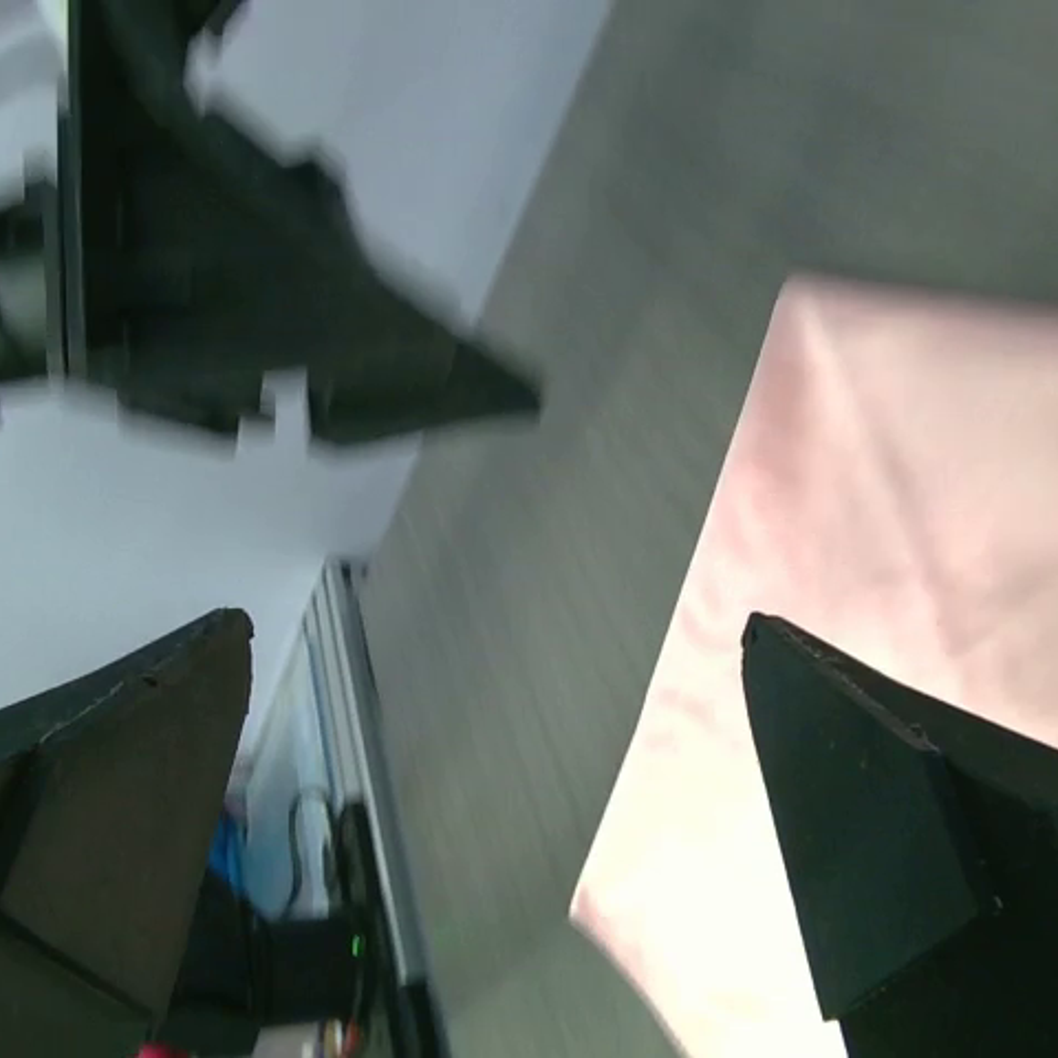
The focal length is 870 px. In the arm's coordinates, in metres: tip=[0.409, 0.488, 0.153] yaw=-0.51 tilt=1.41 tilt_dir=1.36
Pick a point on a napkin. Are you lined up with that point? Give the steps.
Napkin: pixel (946, 508)
Where the gripper would land if lowered straight down: (965, 696)
Gap right in the image ≈ 0.006 m (measured in the arm's xy plane; from this camera angle, the point appears left of the landing spot)
Gap up in the image ≈ 0.047 m
Image right, in the arm's axes = (cos(yaw), sin(yaw)) = (cos(-0.51), sin(-0.51)) = (0.873, -0.488)
Image up, in the arm's axes = (-sin(yaw), cos(yaw)) = (0.488, 0.873)
Move = gap right × image right + gap up × image up = 0.006 × (0.873, -0.488) + 0.047 × (0.488, 0.873) = (0.028, 0.038) m
New position = tip + move = (0.409, 0.488) + (0.028, 0.038) = (0.437, 0.526) m
Distance to move = √(0.028² + 0.038²) = 0.047 m
Lined up (within 0.02 m)? 0.047 ≥ 0.02, so no
